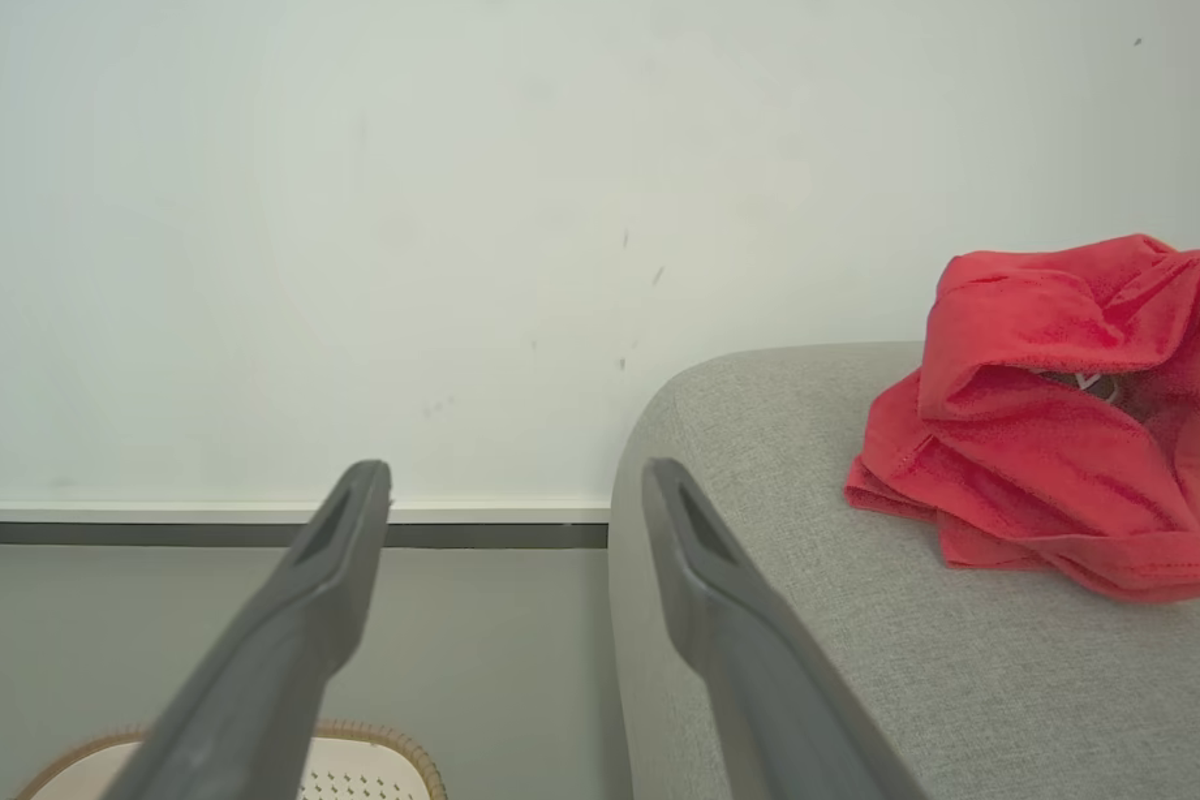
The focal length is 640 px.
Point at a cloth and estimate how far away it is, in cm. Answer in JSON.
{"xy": [1147, 485], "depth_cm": 23.5}
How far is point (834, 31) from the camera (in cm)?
48.5
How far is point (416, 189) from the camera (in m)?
0.57
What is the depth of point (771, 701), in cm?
6.9
